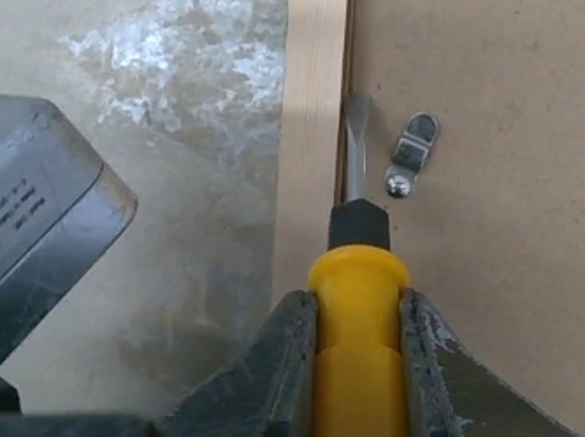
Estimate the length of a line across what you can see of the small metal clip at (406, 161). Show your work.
Actual size ≈ 2.3 cm
Edges: (390, 196), (429, 115)
Size in the image = √((429 - 390)² + (196 - 115)²) = 90 px
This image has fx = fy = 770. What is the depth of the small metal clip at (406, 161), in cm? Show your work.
Distance from the camera = focal length · actual size / size in the image = 770 · 2.3 / 90 = 19.7 cm
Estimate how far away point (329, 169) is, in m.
0.187
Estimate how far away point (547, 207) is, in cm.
19.0
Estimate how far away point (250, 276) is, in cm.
21.2
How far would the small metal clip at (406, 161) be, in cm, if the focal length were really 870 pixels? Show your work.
Distance from the camera = focal length · actual size / size in the image = 870 · 2.3 / 90 = 22.2 cm
